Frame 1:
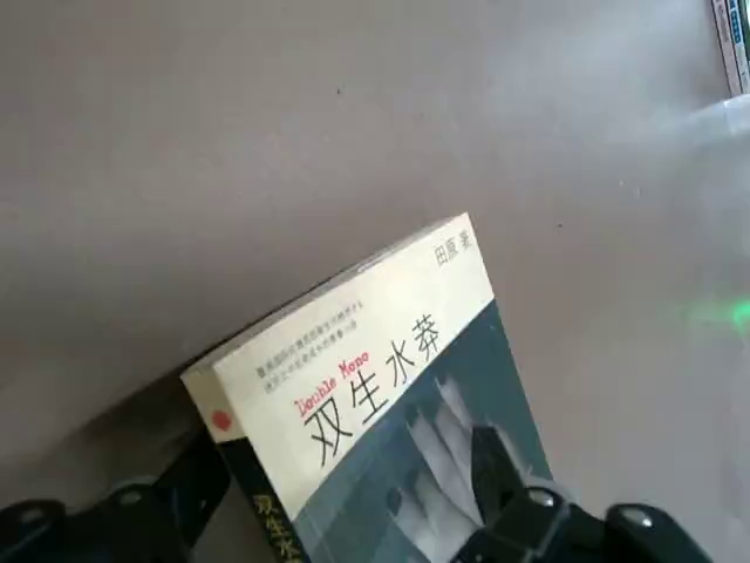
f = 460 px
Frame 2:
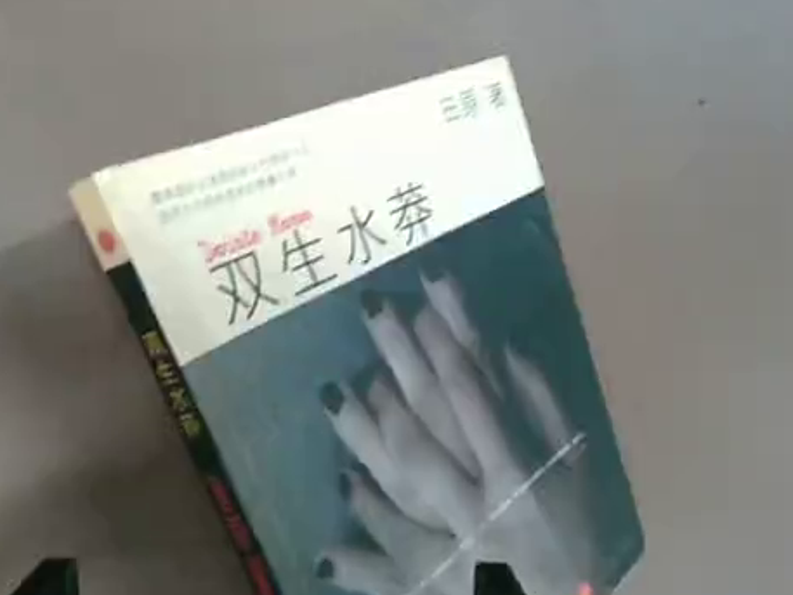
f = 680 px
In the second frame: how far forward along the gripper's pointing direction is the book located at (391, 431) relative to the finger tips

Approx. 53 mm

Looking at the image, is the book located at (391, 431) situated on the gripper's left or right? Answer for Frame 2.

Right

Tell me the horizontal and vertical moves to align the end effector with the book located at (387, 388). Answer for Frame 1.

12 mm to the right, 11 mm up

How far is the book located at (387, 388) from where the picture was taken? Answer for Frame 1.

Approx. 169 mm

